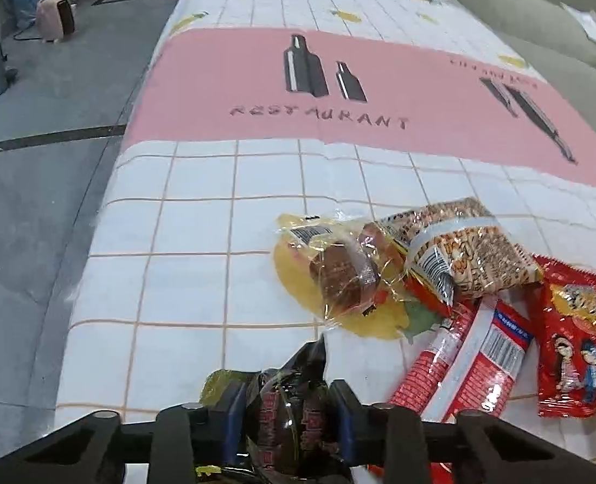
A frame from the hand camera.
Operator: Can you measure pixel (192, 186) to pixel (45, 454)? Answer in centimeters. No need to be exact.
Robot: 23
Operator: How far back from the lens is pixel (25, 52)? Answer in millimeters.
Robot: 1438
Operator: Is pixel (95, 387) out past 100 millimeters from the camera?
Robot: yep
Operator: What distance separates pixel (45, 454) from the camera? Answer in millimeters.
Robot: 63
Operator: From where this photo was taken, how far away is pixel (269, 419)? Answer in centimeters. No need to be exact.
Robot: 11
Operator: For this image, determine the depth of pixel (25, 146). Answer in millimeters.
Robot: 942
